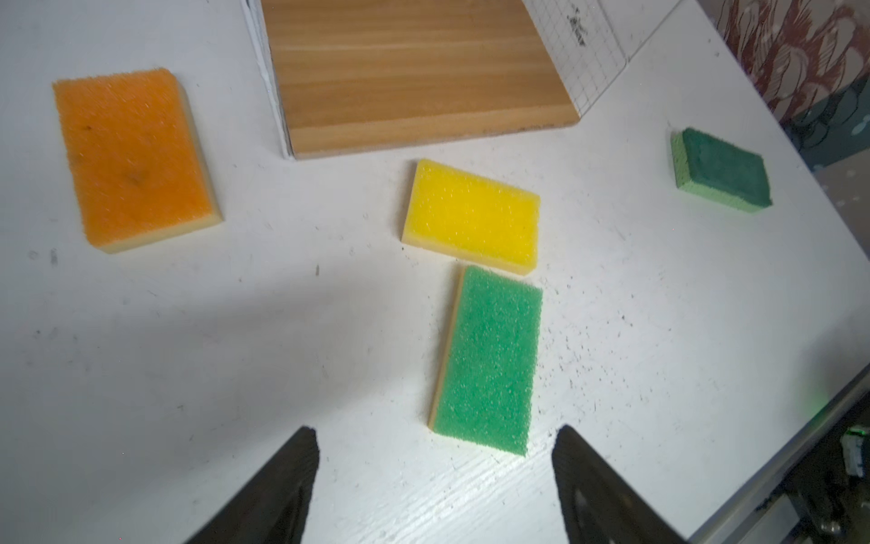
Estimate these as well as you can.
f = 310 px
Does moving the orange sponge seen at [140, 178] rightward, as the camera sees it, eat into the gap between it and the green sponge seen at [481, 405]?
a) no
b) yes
b)
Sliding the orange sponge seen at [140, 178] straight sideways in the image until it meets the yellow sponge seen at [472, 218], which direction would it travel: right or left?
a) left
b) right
b)
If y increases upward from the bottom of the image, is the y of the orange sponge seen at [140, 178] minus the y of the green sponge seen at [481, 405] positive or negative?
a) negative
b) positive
b)
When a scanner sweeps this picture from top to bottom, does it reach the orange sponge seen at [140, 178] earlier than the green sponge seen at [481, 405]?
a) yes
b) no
a)
